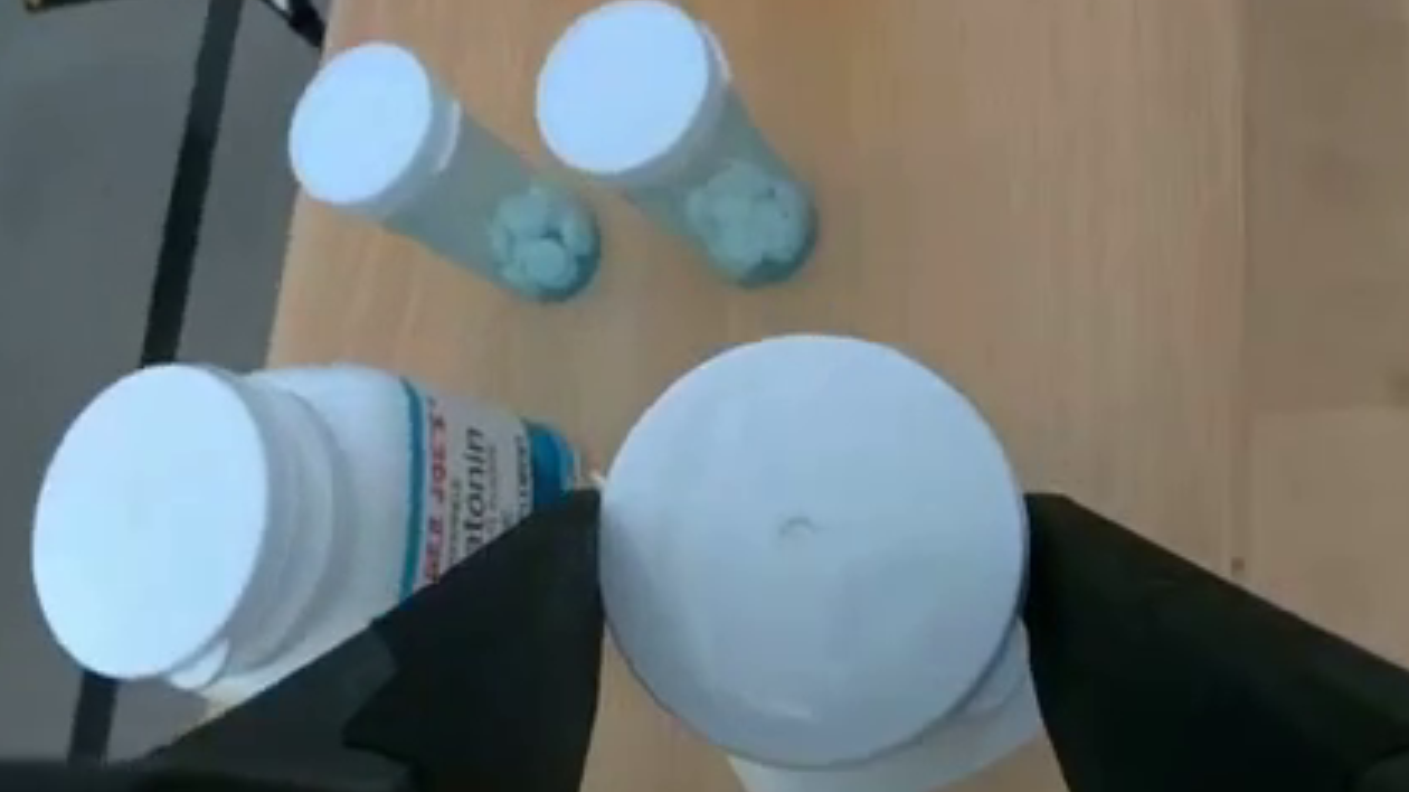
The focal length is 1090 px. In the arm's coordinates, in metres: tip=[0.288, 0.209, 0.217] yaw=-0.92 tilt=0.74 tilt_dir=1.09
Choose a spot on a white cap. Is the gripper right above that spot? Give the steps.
White cap: pixel (816, 521)
Going straight down, the gripper lands at: (817, 556)
Gap right in the image ≈ 0.004 m
Gap up in the image ≈ 0.001 m
Image right, in the arm's axes = (cos(yaw), sin(yaw)) = (cos(-0.92), sin(-0.92)) = (0.606, -0.796)
Image up, in the arm's axes = (-sin(yaw), cos(yaw)) = (0.796, 0.606)
Move = gap right * image right + gap up * image up = 0.004 * (0.606, -0.796) + 0.001 * (0.796, 0.606) = (0.003, -0.003) m
Goal = tip + move = (0.288, 0.209) + (0.003, -0.003) = (0.291, 0.206) m
Distance to move = sqrt(0.003^2 + (-0.003)^2) = 0.004 m
Lined up (within 0.02 m)? 0.004 < 0.02, so yes
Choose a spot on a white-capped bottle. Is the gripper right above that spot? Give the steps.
White-capped bottle: pixel (397, 159)
Going straight down, the gripper lands at: (817, 556)
Gap right in the image ≈ -0.065 m
Gap up in the image ≈ 0.062 m
Image right, in the arm's axes = (cos(yaw), sin(yaw)) = (cos(-0.92), sin(-0.92)) = (0.606, -0.796)
Image up, in the arm's axes = (-sin(yaw), cos(yaw)) = (0.796, 0.606)
Move = gap right * image right + gap up * image up = -0.065 * (0.606, -0.796) + 0.062 * (0.796, 0.606) = (0.010, 0.089) m
Goal = tip + move = (0.288, 0.209) + (0.010, 0.089) = (0.298, 0.298) m
Distance to move = sqrt(0.010^2 + 0.089^2) = 0.090 m
Lined up (within 0.02 m)? 0.090 >= 0.02, so no
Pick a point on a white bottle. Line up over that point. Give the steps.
White bottle: pixel (263, 501)
Going straight down, the gripper lands at: (817, 556)
Gap right in the image ≈ -0.065 m
Gap up in the image ≈ 0.008 m
Image right, in the arm's axes = (cos(yaw), sin(yaw)) = (cos(-0.92), sin(-0.92)) = (0.606, -0.796)
Image up, in the arm's axes = (-sin(yaw), cos(yaw)) = (0.796, 0.606)
Move = gap right * image right + gap up * image up = -0.065 * (0.606, -0.796) + 0.008 * (0.796, 0.606) = (-0.033, 0.057) m
Goal = tip + move = (0.288, 0.209) + (-0.033, 0.057) = (0.255, 0.266) m
Distance to move = sqrt((-0.033)^2 + 0.057^2) = 0.066 m
Lined up before moving (within 0.02 m)? 0.066 >= 0.02, so no
